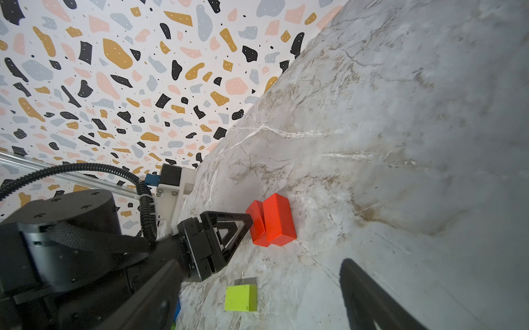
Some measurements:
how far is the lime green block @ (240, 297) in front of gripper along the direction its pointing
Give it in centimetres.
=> 9.6
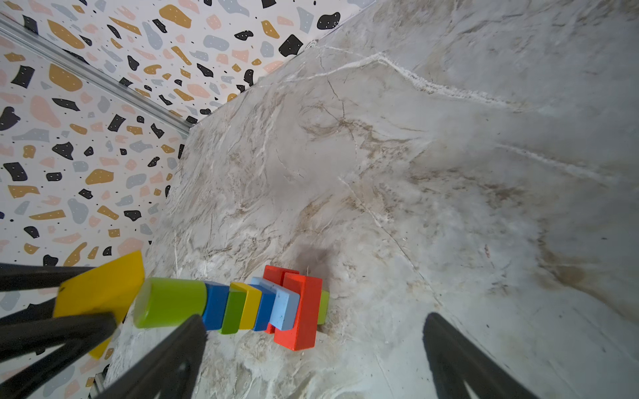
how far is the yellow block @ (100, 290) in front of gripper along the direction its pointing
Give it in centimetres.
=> 3.0
